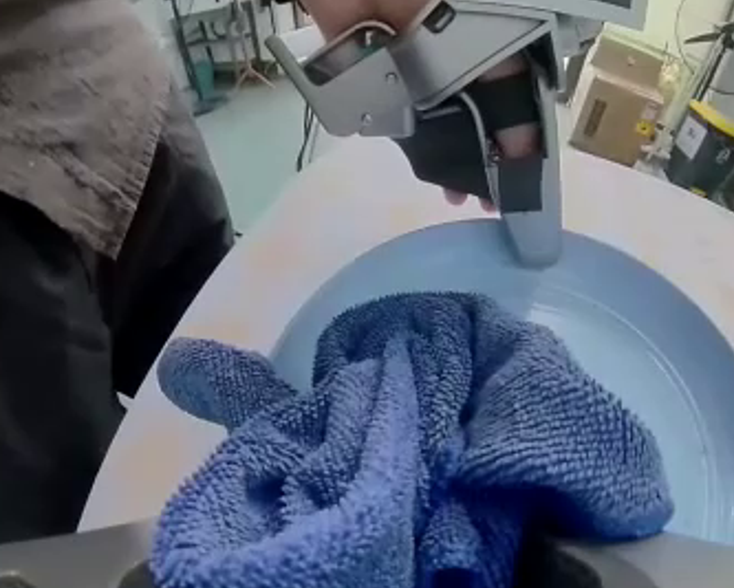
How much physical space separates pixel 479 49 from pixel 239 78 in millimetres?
3641

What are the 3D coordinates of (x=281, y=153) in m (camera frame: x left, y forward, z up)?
(0.547, 2.053, 0.900)

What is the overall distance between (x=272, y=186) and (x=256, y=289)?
5.897 feet

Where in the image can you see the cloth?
(402, 505)

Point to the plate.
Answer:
(677, 373)

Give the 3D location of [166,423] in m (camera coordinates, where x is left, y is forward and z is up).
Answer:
(0.106, 0.154, -0.066)

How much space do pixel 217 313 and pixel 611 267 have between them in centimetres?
24.3

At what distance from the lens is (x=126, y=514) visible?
0.123 m

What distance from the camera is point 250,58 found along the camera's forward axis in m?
2.774

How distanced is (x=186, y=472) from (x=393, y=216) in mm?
210

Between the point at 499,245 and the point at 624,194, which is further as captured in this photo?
the point at 624,194

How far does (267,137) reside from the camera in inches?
86.85

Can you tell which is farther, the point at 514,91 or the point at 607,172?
the point at 607,172

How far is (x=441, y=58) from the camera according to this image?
111 mm

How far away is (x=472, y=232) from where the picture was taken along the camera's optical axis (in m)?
0.191

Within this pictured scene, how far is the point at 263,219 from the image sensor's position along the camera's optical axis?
0.830 feet

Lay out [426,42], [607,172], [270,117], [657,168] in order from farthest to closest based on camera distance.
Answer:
[270,117], [657,168], [607,172], [426,42]

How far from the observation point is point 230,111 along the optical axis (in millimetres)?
2618

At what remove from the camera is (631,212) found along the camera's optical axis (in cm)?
25.7
